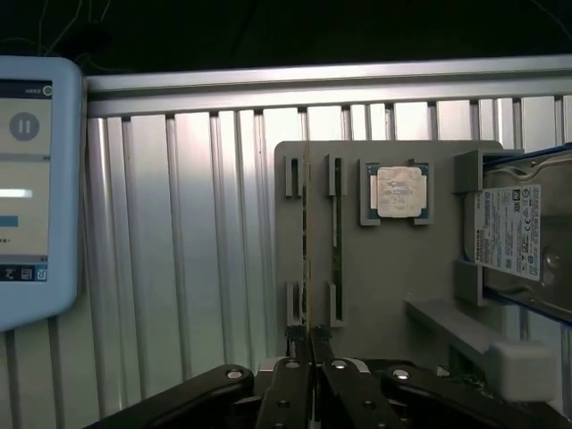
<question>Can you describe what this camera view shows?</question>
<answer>A grey fixture sits on a ridged metal surface, holding computer parts in slots and brackets. A light blue device with a lit screen is at the left edge, and black gripper parts reach in from the bottom.</answer>
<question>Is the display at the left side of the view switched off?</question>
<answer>No, the display is lit.</answer>
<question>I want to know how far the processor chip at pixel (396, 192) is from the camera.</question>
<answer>about 11.7 inches</answer>
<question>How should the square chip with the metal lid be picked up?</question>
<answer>Gently, by its edges.</answer>
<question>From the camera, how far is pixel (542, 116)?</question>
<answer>about 12.6 inches</answer>
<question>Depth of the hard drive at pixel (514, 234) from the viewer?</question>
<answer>about 9.5 inches</answer>
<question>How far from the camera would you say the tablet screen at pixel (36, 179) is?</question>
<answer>about 11.1 inches</answer>
